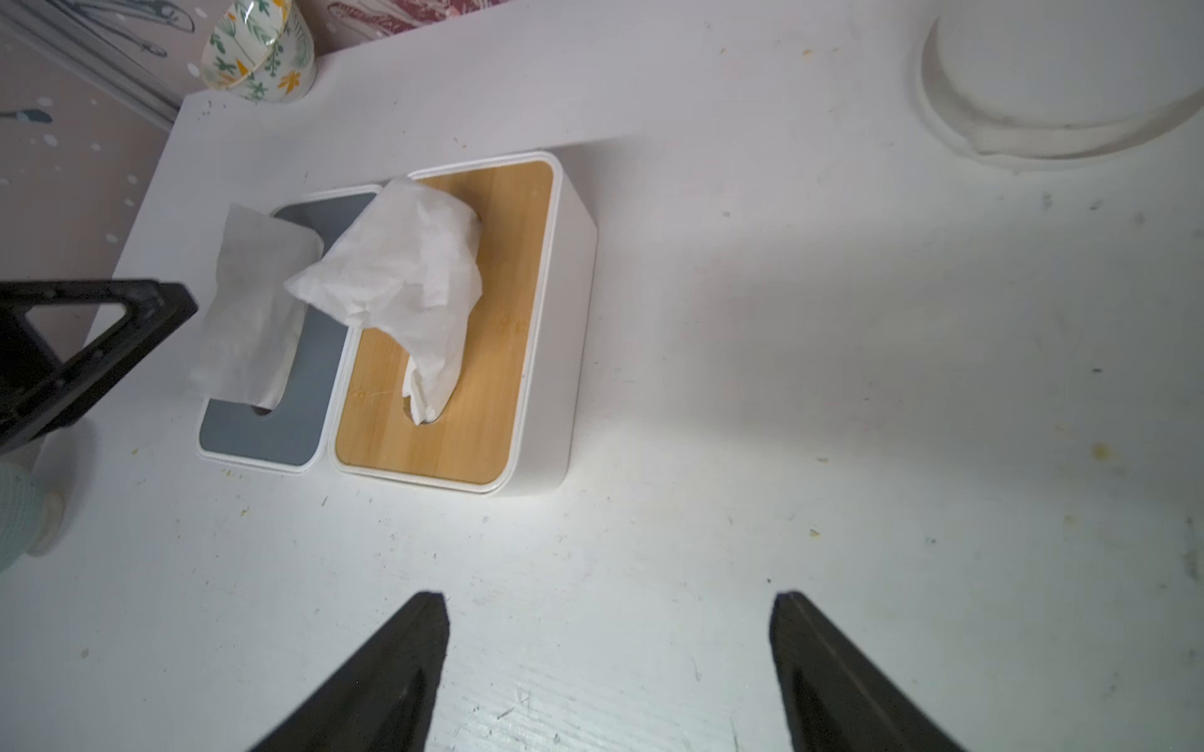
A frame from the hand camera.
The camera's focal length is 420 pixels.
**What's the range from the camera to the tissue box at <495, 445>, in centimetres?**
approx. 20.2 cm

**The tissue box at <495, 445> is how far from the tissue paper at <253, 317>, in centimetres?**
approx. 18.2 cm

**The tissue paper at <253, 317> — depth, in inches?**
approx. 10.1 in

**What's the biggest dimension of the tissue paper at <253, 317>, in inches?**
approx. 4.5 in

